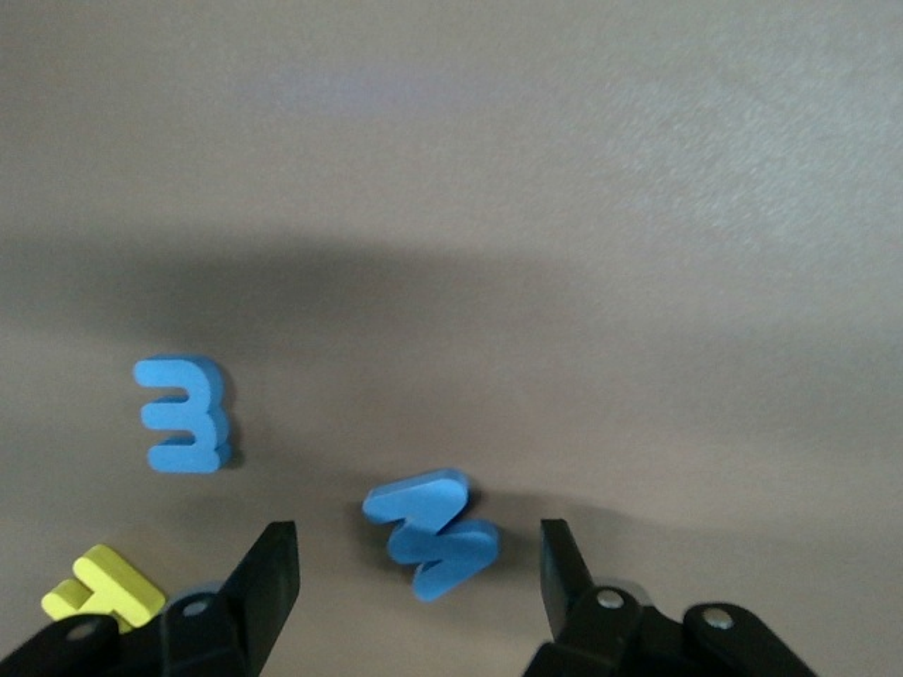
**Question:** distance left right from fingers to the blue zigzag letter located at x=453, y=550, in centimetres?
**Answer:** It's 1.0 cm right.

